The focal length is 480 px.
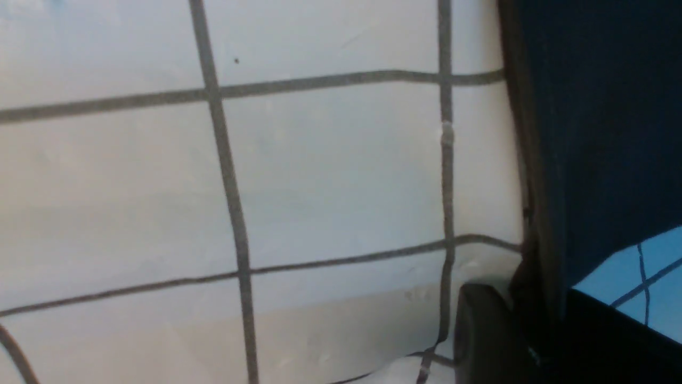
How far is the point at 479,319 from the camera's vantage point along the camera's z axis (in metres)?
0.099

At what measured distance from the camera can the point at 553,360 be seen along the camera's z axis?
0.110 meters

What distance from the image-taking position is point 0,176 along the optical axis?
95 millimetres

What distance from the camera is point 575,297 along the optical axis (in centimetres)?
10.8

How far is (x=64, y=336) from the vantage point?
0.362ft

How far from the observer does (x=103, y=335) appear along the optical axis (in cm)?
11.2

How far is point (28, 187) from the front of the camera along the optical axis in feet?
0.319

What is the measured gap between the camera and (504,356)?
0.087 m

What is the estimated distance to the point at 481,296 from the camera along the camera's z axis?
108mm
